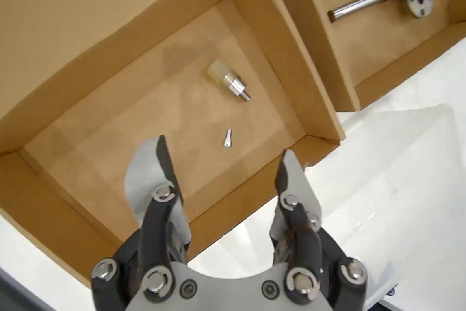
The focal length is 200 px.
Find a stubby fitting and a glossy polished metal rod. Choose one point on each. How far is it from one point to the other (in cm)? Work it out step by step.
Stubby fitting: pixel (227, 81), depth ≈ 22.7 cm
Glossy polished metal rod: pixel (355, 7), depth ≈ 24.0 cm
Gap across the image ≈ 19.8 cm
Depth gap = 24.0 - 22.7 = 1.3 cm
Straight-line distance = √(gap across the image² + depth gap²) = √(19.8² + 1.3²) = 19.8 cm
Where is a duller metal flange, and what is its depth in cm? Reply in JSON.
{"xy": [412, 7], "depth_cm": 25.2}
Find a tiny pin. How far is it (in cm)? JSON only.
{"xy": [227, 137], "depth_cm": 25.3}
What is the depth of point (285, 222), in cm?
8.7
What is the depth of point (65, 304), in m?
0.248
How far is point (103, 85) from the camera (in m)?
0.212
